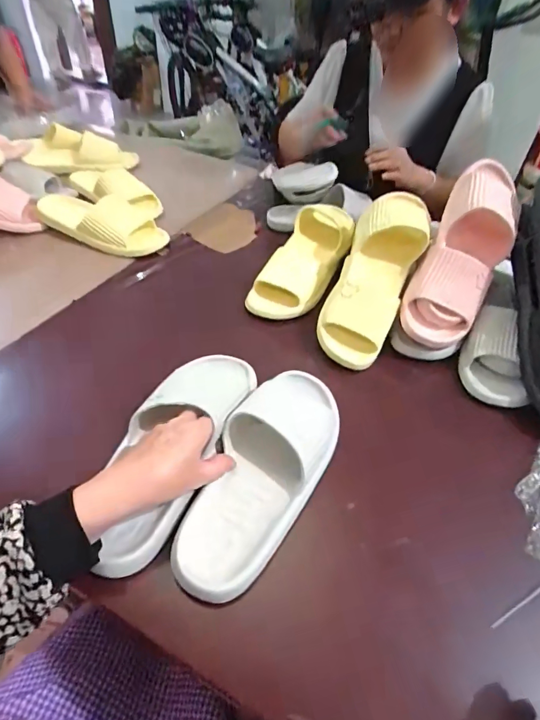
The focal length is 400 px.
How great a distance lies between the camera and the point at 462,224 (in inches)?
22.60

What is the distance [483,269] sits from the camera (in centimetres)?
57.7

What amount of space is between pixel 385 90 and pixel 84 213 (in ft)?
2.411

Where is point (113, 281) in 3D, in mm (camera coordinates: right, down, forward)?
(-288, -144, 742)

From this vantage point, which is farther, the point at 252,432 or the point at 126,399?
the point at 126,399

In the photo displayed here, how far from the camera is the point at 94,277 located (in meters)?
0.776

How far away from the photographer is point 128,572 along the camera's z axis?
0.372 m

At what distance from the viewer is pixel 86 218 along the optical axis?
2.554ft

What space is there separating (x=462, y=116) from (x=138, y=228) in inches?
31.08

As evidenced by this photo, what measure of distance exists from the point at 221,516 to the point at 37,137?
117.3 centimetres

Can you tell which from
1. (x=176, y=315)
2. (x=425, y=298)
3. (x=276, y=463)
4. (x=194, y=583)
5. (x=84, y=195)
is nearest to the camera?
(x=194, y=583)

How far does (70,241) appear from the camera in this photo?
78.9 cm

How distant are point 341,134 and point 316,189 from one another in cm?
14.0

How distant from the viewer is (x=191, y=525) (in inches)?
15.56

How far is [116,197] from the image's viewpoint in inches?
31.50

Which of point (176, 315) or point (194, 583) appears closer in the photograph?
point (194, 583)

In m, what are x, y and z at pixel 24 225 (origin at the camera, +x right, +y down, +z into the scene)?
(-0.476, -0.261, 0.784)

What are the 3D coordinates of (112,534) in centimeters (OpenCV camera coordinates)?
(-14.9, 16.5, 38.1)

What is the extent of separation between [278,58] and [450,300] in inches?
96.82

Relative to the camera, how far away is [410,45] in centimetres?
84.5

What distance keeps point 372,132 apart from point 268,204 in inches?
12.05

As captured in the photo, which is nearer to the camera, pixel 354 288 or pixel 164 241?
pixel 354 288

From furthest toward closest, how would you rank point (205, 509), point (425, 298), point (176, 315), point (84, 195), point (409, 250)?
1. point (84, 195)
2. point (176, 315)
3. point (409, 250)
4. point (425, 298)
5. point (205, 509)
